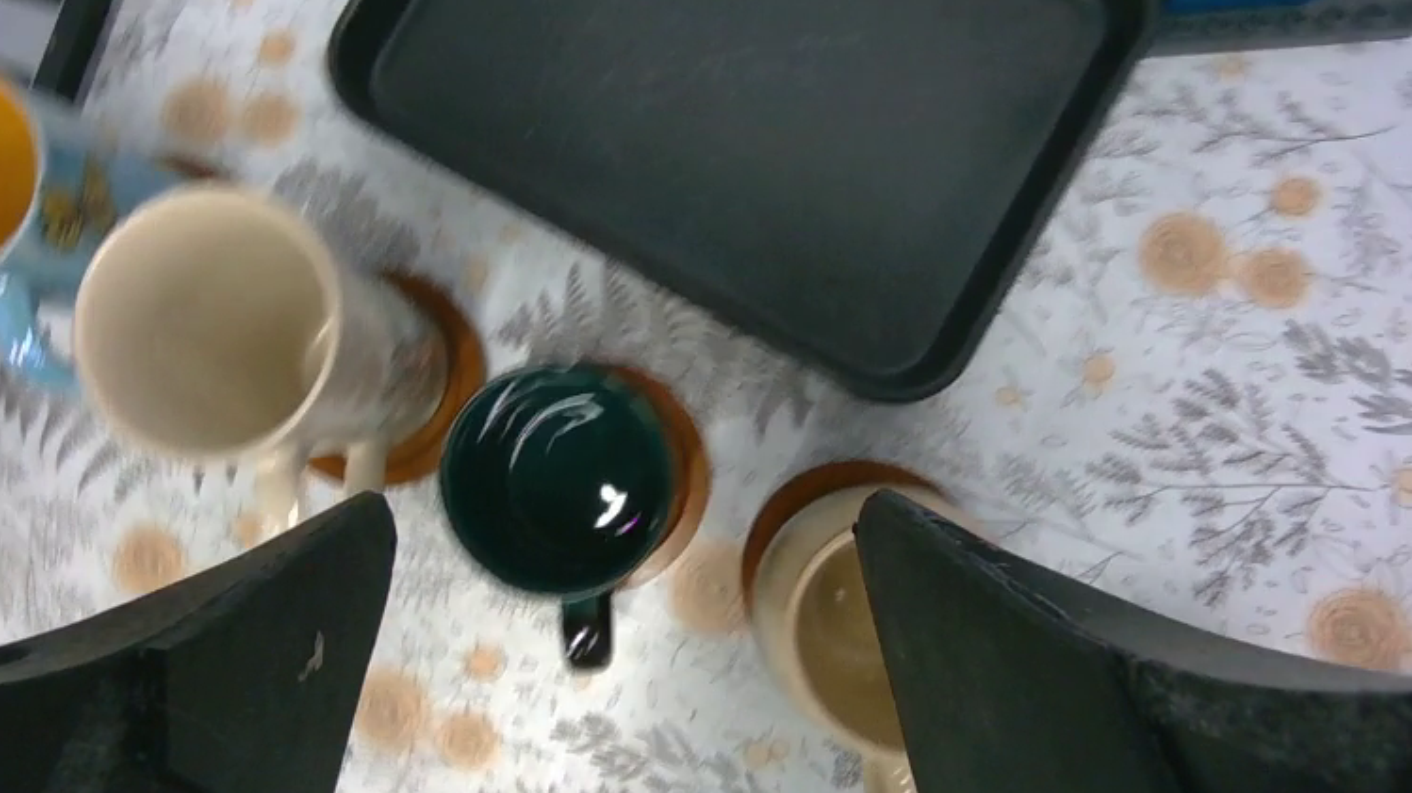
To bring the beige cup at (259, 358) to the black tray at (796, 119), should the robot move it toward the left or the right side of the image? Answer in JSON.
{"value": "right"}
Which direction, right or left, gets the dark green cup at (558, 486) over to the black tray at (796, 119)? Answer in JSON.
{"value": "right"}
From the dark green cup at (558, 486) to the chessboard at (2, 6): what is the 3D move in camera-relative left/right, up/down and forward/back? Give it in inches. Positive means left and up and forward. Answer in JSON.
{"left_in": 11.7, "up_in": 9.8, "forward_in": 1.6}
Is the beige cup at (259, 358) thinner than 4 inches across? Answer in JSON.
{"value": true}
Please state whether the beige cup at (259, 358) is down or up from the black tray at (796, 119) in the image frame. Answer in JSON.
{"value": "down"}
